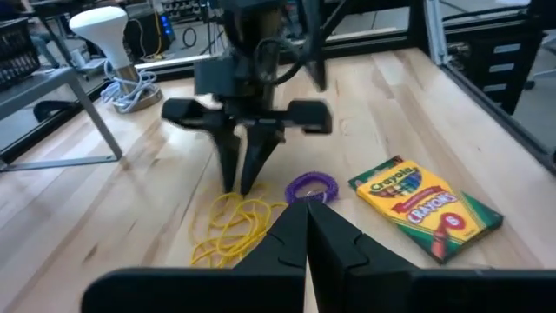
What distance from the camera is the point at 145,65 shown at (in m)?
0.78

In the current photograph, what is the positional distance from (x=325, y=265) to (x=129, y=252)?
0.843ft

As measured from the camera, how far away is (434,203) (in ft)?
0.80

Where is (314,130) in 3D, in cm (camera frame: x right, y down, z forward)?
(3.7, -3.0, 30.0)

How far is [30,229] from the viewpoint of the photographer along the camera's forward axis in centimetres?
31.9

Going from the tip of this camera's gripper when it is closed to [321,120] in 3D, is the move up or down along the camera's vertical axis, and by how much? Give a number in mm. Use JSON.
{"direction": "up", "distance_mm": 56}

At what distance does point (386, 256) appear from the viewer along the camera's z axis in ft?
0.21

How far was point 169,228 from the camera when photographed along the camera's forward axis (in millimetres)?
287

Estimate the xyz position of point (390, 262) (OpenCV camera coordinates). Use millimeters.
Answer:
(24, 22, 60)

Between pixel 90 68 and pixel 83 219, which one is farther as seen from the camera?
pixel 90 68

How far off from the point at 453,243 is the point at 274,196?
166 millimetres

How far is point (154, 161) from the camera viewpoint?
39.6 centimetres

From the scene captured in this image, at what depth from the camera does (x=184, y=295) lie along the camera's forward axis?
0.04m

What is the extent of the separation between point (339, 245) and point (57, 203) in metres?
0.41

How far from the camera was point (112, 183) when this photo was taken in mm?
369

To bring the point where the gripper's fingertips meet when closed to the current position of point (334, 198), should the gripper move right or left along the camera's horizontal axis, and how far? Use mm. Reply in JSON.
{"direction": "right", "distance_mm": 43}

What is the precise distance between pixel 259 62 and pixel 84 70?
4.77m

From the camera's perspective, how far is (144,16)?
422.0 centimetres

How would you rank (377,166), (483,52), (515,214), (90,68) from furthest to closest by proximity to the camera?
1. (90,68)
2. (483,52)
3. (377,166)
4. (515,214)

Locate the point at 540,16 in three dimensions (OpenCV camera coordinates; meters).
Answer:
(0.506, -0.279, 0.543)

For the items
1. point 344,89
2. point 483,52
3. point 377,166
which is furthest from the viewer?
point 483,52

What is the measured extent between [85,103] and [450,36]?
0.66m

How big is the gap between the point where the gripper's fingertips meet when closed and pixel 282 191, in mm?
195

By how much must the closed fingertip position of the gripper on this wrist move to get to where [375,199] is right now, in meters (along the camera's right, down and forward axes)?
(0.078, 0.018, 0.151)

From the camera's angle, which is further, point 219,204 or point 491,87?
point 491,87

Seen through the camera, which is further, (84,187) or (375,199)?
(84,187)

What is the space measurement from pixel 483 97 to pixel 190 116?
0.39 m
